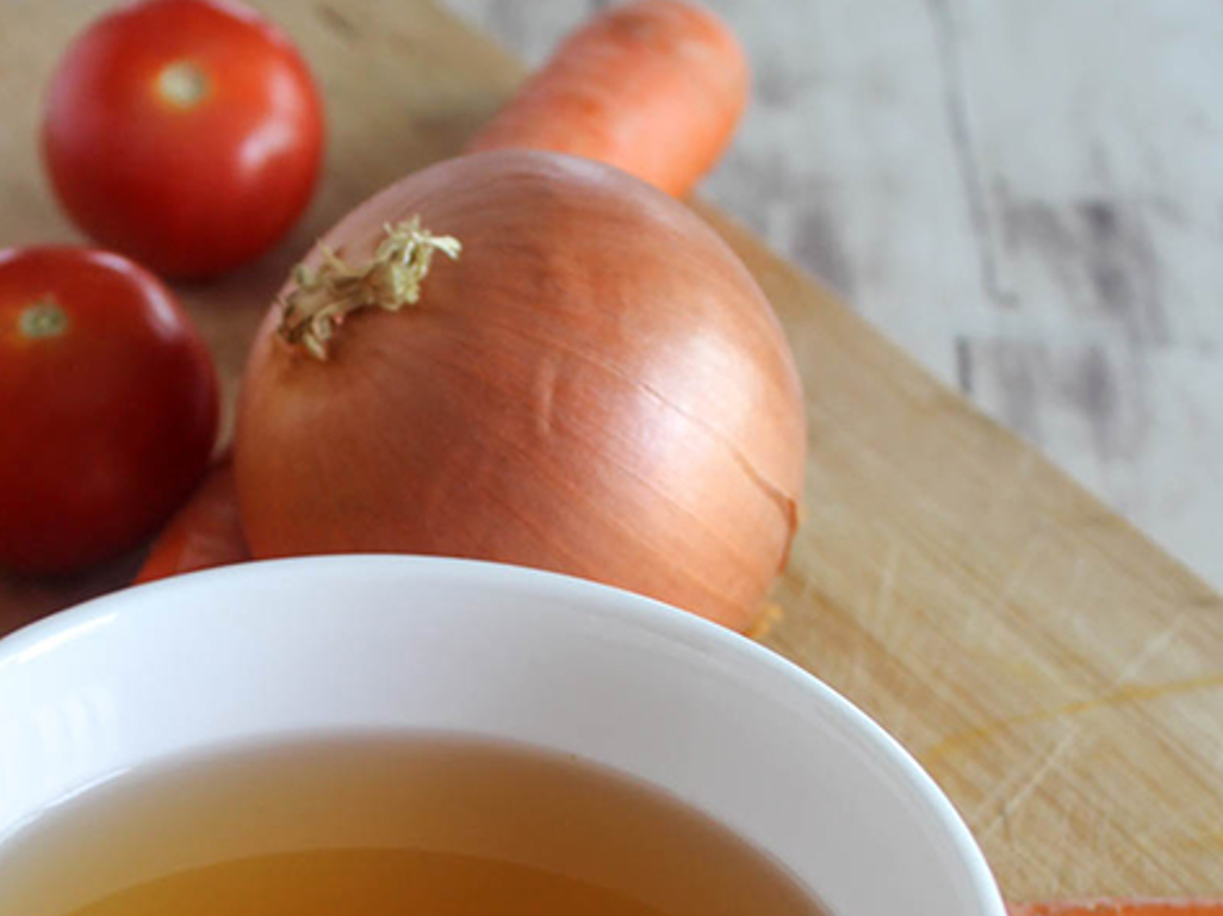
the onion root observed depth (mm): 536
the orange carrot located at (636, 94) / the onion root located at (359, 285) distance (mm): 157
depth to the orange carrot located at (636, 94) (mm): 679
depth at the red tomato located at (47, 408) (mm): 577
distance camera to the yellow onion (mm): 530
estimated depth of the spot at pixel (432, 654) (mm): 485
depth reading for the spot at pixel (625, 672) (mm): 478
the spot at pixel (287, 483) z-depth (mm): 544
